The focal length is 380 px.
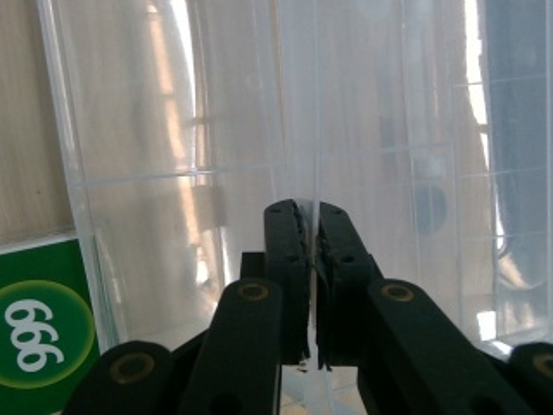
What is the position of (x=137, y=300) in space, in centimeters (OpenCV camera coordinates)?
(-9.4, 6.2, 25.1)

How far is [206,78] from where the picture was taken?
0.251 meters

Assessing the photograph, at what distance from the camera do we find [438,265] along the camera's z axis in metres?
0.296

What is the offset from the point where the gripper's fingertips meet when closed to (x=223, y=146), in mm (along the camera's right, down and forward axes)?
(-42, -48, 140)

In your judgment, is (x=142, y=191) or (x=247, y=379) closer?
(x=247, y=379)

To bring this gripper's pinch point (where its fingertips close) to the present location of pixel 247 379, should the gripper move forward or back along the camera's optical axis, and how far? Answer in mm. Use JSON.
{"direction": "back", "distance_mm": 59}

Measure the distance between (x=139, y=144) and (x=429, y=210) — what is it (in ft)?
0.714

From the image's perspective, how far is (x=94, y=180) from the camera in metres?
0.246

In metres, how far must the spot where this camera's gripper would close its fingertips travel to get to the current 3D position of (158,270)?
0.170

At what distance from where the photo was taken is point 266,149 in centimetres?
25.1

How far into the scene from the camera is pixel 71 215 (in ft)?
0.817

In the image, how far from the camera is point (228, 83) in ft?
0.823

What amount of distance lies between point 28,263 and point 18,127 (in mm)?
109

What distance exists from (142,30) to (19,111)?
0.308 ft

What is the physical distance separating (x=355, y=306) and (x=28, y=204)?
23.9 centimetres

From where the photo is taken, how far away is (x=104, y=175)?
0.811ft

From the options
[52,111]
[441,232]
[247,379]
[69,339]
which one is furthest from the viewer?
[441,232]

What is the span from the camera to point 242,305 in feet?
0.230

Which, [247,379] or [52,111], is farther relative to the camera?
[52,111]

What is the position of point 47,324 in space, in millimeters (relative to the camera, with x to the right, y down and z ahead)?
(-111, 57, 179)

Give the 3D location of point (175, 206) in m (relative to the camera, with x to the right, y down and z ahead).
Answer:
(-0.069, -0.001, 0.254)

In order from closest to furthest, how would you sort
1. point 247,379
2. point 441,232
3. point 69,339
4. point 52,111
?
point 247,379 < point 69,339 < point 52,111 < point 441,232

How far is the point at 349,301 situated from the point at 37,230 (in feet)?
0.776

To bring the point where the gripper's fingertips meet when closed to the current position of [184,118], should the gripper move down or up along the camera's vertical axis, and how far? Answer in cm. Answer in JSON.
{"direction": "up", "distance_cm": 6.6}

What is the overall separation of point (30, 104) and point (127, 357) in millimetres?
238

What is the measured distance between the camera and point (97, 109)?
246mm

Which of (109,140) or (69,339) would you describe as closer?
(69,339)
